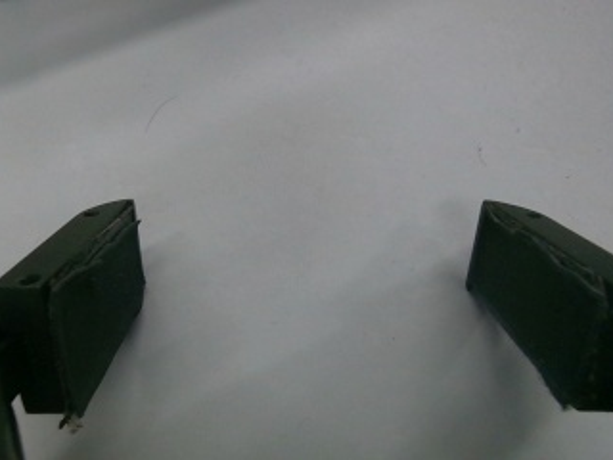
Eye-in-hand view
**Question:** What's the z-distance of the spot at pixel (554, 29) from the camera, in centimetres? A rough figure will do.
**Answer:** 15 cm.

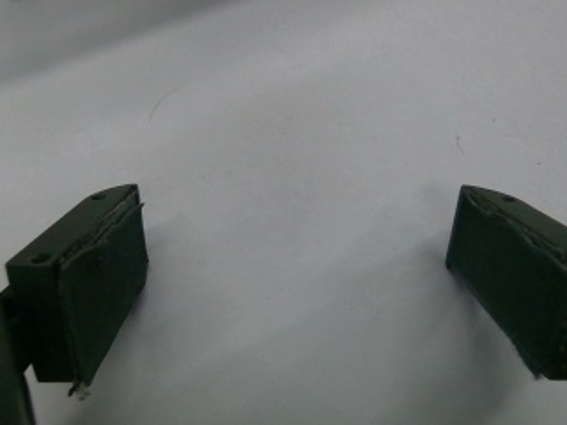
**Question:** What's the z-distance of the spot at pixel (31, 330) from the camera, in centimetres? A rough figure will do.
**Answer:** 6 cm.

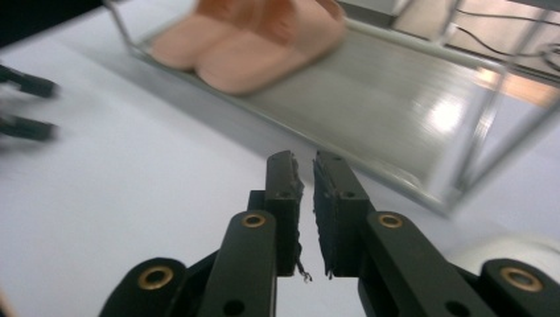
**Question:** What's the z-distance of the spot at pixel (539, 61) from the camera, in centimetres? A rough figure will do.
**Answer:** 123 cm.

